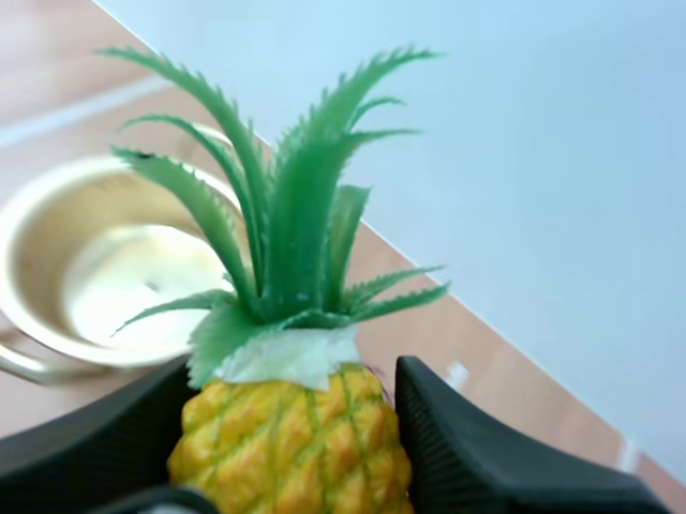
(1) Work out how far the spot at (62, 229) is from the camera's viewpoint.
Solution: 29.3 cm
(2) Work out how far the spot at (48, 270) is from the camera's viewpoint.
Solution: 28.6 cm
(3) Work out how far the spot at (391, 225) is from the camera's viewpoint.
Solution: 42.1 cm
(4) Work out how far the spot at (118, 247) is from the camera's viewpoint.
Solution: 33.3 cm
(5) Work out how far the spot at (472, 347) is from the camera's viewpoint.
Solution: 39.2 cm
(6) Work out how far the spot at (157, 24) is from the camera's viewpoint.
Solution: 47.6 cm
